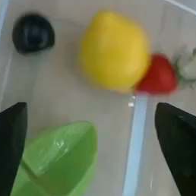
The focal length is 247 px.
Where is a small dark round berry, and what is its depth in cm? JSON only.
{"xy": [33, 33], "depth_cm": 14.3}
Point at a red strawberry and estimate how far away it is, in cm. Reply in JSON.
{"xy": [159, 74], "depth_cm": 17.6}
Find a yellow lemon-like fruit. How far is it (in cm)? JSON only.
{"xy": [113, 51], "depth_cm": 14.5}
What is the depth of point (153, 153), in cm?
20.3
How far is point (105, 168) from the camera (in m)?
0.184
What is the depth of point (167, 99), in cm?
21.3
